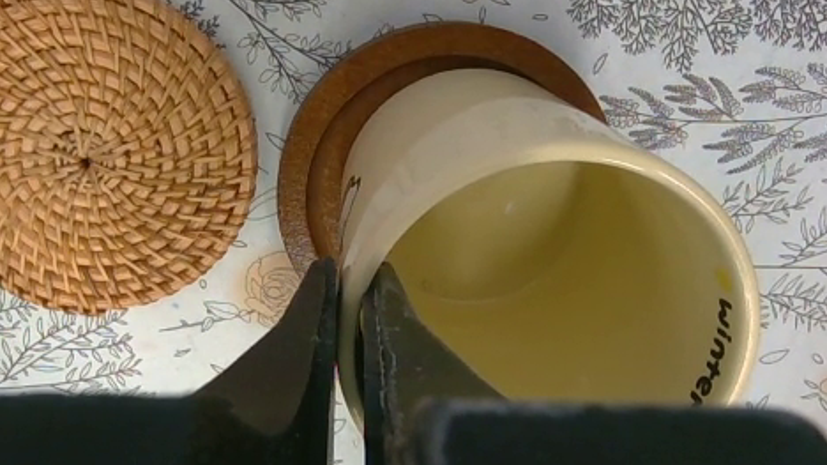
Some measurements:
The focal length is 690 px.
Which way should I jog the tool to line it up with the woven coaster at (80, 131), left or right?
Left.
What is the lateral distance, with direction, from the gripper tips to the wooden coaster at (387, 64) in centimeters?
1.0 cm to the right.
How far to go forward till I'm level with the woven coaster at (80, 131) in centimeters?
6.8 cm.
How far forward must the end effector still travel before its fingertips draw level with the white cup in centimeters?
3.9 cm.
